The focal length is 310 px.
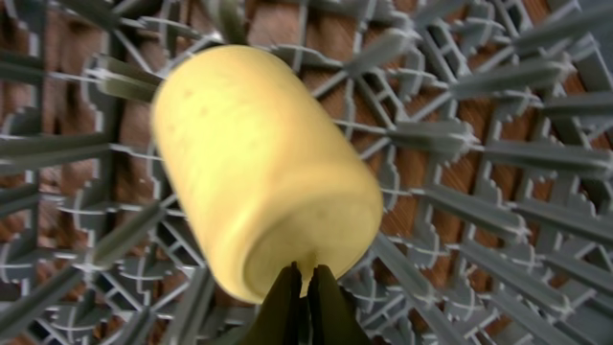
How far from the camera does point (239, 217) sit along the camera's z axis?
86 mm

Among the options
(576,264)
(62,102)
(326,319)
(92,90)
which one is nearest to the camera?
(326,319)

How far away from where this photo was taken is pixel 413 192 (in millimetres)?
218

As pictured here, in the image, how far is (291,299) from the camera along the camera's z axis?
0.07 m

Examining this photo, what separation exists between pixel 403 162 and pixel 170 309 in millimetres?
192

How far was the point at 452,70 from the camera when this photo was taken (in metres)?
0.21

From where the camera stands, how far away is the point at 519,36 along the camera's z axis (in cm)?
20.1

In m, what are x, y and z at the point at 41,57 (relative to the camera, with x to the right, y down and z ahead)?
(-0.154, -0.067, 0.178)

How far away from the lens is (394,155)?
220mm

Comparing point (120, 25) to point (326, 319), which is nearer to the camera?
point (326, 319)

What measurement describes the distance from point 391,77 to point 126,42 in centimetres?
16.2

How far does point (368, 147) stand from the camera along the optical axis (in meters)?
0.21

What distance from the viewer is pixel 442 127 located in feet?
0.47

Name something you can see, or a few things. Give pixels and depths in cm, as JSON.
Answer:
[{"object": "yellow cup", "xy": [263, 172], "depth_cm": 8.8}]

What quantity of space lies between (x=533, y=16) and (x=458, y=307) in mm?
210

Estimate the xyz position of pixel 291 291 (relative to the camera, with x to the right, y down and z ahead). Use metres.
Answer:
(-0.004, 0.029, 0.076)

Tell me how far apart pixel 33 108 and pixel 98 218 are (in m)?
0.07

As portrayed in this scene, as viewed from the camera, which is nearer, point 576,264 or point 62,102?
point 62,102
